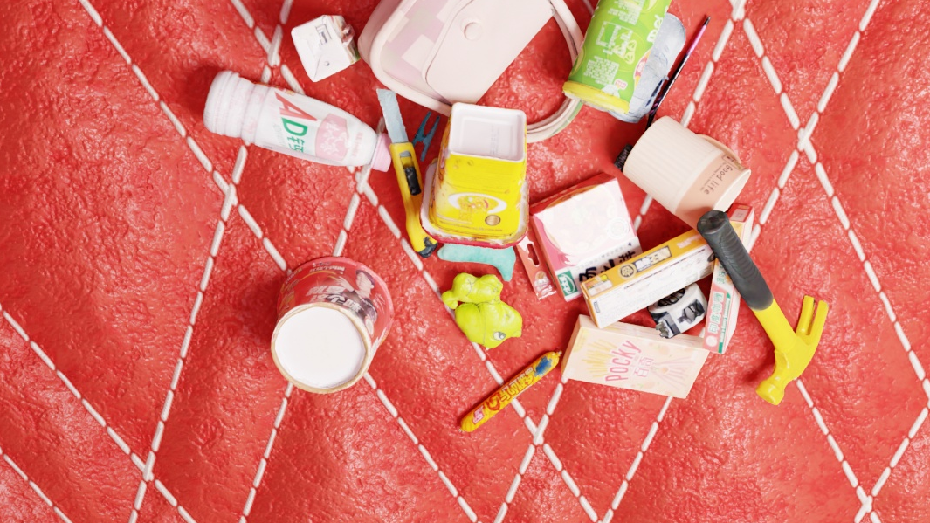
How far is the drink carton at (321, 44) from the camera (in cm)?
79.9
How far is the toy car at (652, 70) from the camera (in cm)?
85.4
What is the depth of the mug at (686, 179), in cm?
85.6
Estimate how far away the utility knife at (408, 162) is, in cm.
86.5
